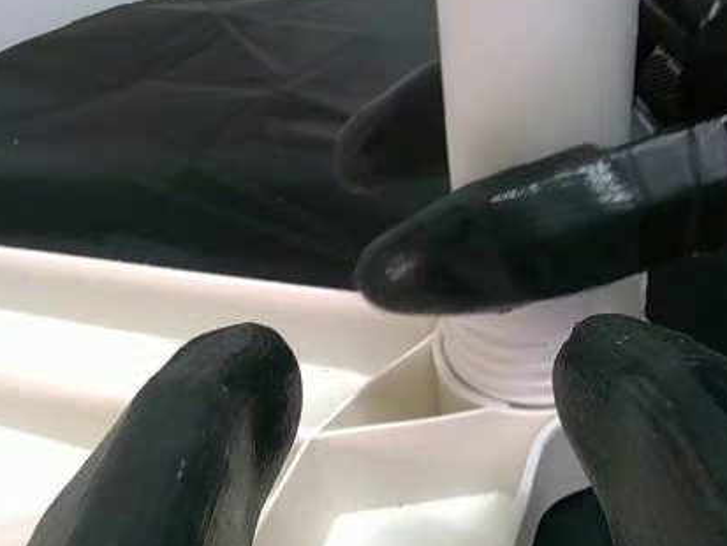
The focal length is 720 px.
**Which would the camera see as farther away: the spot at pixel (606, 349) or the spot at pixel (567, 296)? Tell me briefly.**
Probably the spot at pixel (567, 296).

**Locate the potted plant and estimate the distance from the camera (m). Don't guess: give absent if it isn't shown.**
absent

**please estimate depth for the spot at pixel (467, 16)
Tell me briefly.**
0.127 meters.

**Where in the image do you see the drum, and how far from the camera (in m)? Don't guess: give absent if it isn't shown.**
absent

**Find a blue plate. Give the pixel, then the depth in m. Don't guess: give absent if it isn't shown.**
absent

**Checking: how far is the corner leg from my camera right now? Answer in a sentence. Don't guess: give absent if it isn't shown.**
It's 0.128 meters away.

